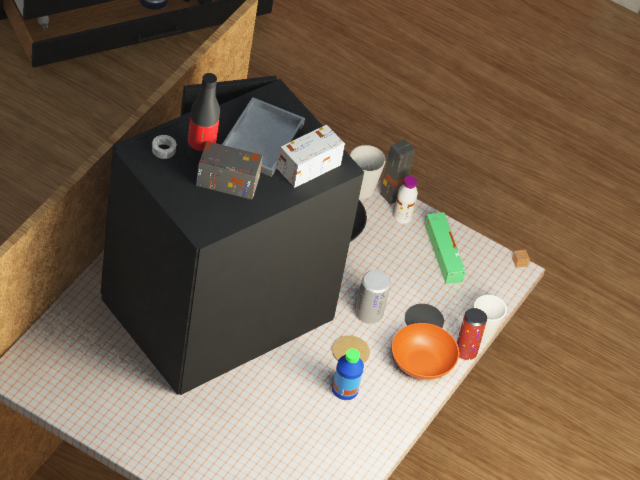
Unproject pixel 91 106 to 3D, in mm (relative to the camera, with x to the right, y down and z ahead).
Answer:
(-642, -375, 6744)

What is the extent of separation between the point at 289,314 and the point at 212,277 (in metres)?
0.366

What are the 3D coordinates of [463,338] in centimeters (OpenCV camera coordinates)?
(32.5, 22.3, 543.3)

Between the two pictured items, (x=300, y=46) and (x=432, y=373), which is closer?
(x=432, y=373)

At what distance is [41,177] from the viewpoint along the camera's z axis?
6550mm

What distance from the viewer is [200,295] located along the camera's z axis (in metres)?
5.071

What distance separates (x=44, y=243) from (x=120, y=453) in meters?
0.487

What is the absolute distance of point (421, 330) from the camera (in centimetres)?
548.6

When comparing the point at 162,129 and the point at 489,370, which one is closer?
the point at 162,129

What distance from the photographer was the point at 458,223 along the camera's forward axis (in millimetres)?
5753

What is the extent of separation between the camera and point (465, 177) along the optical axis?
674.5cm

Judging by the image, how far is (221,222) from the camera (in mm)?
4995

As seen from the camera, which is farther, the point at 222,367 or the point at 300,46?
the point at 300,46

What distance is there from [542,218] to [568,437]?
0.747 m

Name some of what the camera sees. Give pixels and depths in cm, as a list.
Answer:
- can [471, 333]: 540.7 cm
- coaster [424, 315]: 555.0 cm

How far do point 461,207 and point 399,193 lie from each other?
102.0cm

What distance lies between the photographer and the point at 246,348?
5.356 metres

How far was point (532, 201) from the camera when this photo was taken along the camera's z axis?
6.717m
